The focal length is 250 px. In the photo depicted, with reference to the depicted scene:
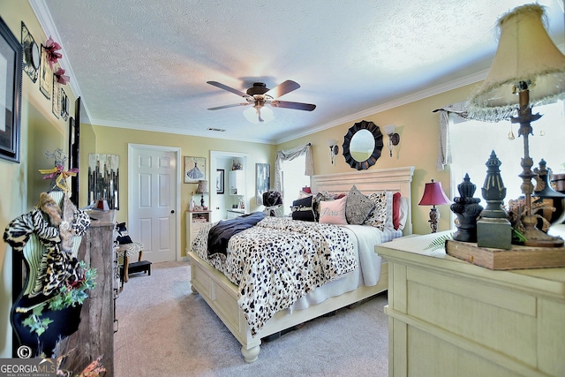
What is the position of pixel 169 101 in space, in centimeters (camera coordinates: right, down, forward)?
(-150, -115, 333)

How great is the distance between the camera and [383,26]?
6.08 ft

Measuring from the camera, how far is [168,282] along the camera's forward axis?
11.7 ft

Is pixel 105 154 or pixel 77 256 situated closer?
pixel 77 256

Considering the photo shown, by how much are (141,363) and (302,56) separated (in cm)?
282

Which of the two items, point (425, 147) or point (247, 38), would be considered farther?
point (425, 147)

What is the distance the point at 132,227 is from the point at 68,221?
11.9 feet

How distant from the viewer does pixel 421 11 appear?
5.58 ft

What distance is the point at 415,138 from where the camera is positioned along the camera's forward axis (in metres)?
3.21

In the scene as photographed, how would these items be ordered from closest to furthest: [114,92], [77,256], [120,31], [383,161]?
[77,256] → [120,31] → [114,92] → [383,161]

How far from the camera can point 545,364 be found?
1.85 ft

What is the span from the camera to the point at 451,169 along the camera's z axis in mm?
2857

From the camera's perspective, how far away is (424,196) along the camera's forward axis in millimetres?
2719

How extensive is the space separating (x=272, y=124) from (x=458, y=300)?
13.3 feet

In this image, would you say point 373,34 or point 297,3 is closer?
point 297,3

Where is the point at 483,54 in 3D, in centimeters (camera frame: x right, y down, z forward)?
(178, -119, 221)

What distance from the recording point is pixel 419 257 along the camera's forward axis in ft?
2.58

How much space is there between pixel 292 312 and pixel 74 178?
245cm

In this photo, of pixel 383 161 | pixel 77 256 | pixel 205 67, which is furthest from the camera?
pixel 383 161

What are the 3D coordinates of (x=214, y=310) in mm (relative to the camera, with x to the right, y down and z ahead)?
(-677, 1206, 2475)

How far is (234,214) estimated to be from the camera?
226 inches

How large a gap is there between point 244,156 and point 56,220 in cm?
443

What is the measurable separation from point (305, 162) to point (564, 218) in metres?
4.32
